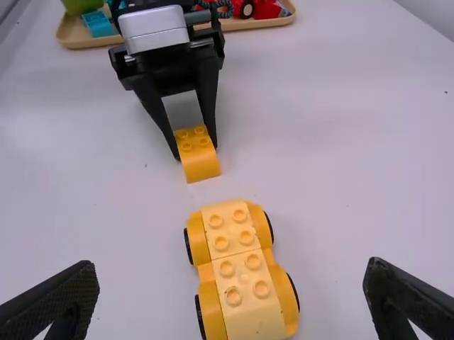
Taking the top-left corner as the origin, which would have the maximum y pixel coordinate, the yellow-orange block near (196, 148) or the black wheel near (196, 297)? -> the black wheel
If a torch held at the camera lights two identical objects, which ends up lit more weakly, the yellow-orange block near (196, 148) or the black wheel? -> the yellow-orange block
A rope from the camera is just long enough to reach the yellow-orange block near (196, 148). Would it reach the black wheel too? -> yes
